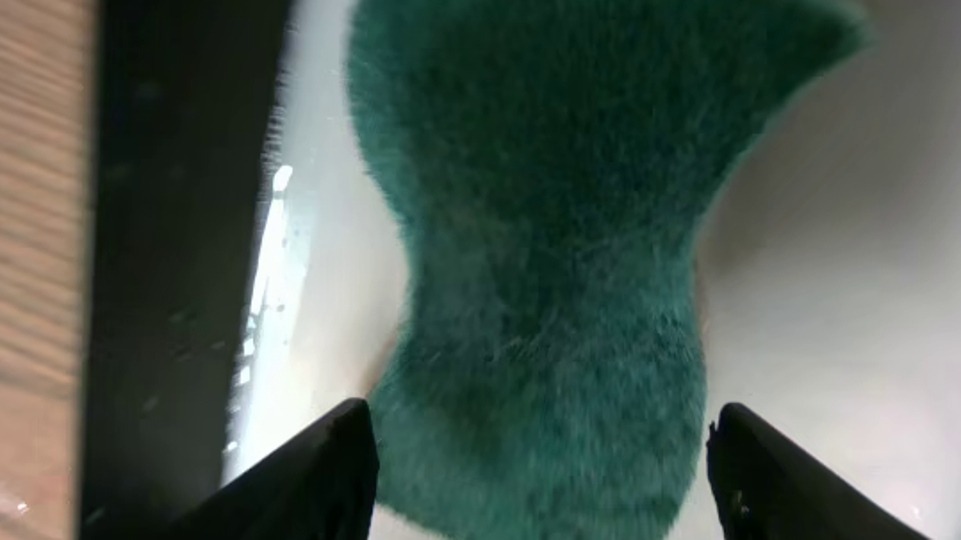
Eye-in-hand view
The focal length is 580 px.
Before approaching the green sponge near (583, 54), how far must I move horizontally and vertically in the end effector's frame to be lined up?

Right by 0.7 cm / up by 5.9 cm

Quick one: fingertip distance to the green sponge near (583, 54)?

Around 6.0 cm

